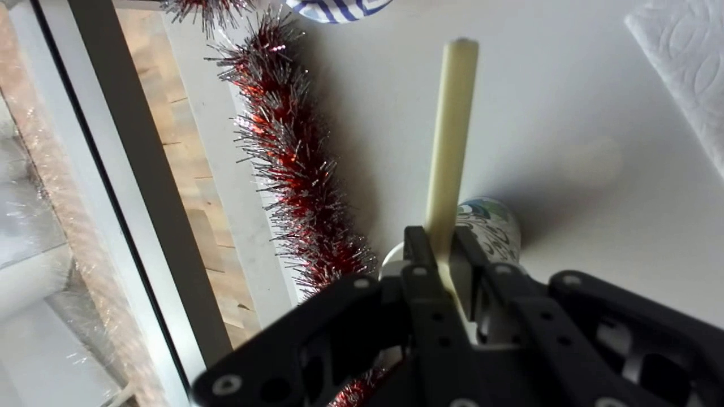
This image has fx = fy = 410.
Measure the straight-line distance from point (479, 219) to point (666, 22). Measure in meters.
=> 0.161 m
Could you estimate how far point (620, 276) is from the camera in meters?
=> 0.314 m
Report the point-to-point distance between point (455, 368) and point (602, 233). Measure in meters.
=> 0.281 m
